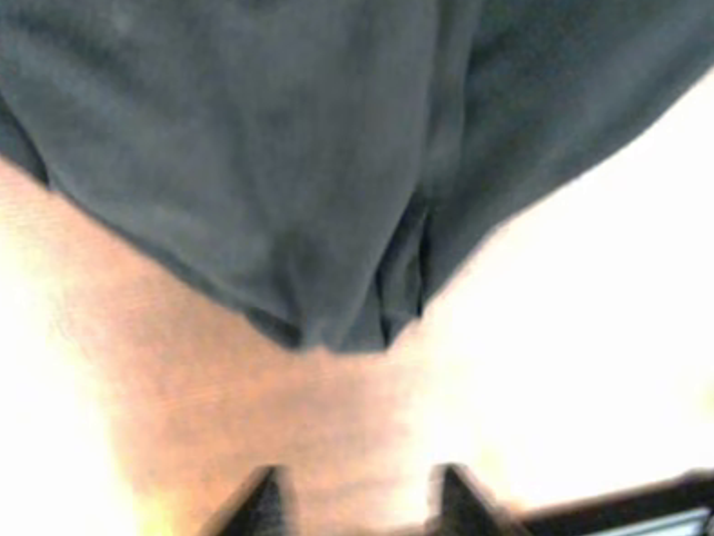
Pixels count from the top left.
**Question:** How much further from the lens than the point at (636, 142) is the point at (644, 440) (meters)? Leave out the unit.
**Answer:** 0.103

**Question:** How much further from the lens than the point at (253, 135) is the point at (291, 495) (meters)? Leave out the unit.
**Answer:** 0.097

**Question:** How much further from the lens than the point at (375, 51) is the point at (77, 393) (meters)? Leave out the unit.
**Answer:** 0.048

